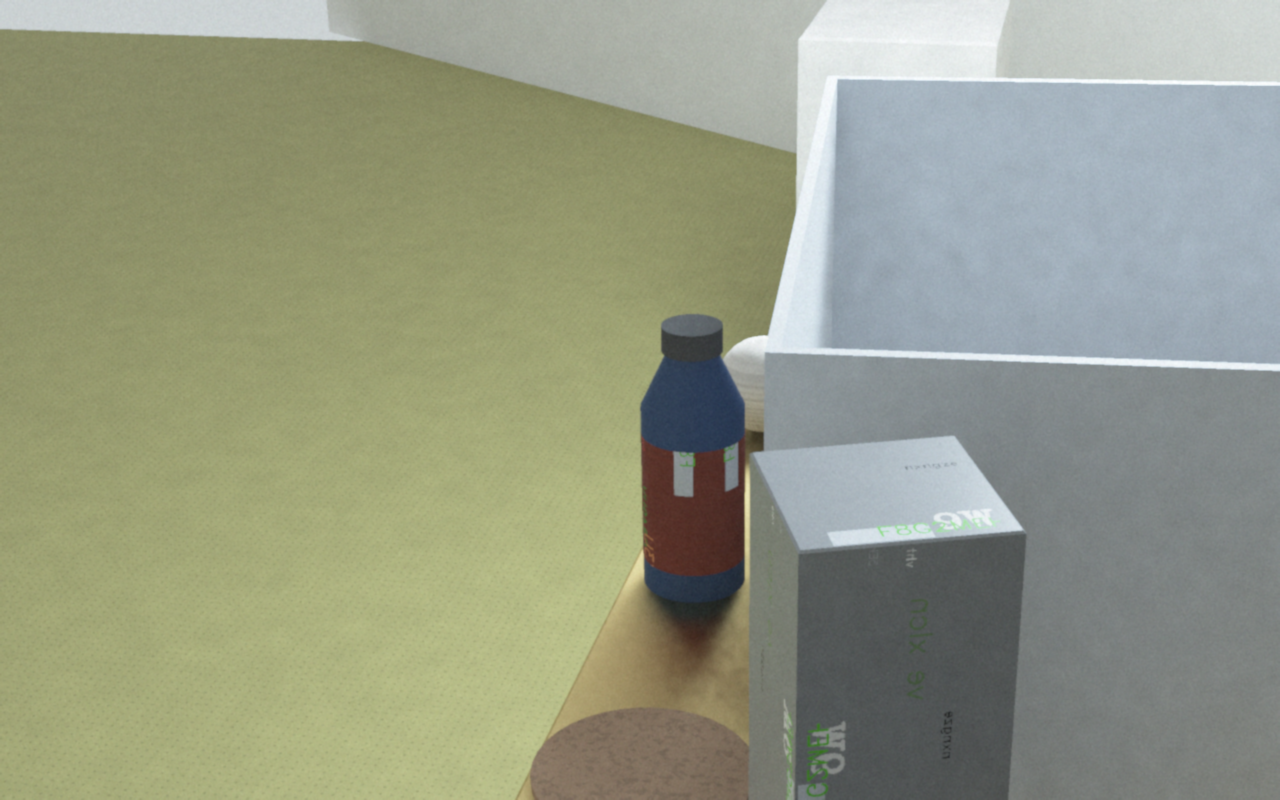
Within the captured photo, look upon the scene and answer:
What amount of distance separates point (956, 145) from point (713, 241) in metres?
2.894

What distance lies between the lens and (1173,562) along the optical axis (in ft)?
2.160

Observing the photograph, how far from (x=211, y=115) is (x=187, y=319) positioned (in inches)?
60.58

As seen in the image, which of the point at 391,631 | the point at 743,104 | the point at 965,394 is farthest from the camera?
the point at 743,104

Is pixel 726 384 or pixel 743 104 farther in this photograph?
pixel 743 104

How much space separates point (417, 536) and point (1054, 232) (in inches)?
70.61

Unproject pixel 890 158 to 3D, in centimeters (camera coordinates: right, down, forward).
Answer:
(13.6, -13.1, 102.0)

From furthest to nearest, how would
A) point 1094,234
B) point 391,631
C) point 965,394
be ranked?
point 391,631
point 1094,234
point 965,394

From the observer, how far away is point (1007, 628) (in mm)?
542

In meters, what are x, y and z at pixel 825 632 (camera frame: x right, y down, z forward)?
(0.053, 0.066, 0.534)

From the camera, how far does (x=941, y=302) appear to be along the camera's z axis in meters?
1.048

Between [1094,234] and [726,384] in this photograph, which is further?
[1094,234]

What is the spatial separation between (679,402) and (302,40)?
16.666 ft

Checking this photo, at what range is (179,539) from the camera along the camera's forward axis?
2.713 metres

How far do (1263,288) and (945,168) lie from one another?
18.4 cm

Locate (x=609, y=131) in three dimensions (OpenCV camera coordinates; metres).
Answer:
(-0.076, -0.673, 4.707)

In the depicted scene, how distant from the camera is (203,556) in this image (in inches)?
104.84

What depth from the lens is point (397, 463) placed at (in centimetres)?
293.5

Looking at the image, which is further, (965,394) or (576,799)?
(576,799)

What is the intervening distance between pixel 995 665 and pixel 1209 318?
1.770ft

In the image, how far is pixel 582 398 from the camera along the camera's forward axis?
315.6 centimetres

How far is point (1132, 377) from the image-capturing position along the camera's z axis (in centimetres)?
63.3

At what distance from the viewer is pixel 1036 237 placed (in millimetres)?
1025
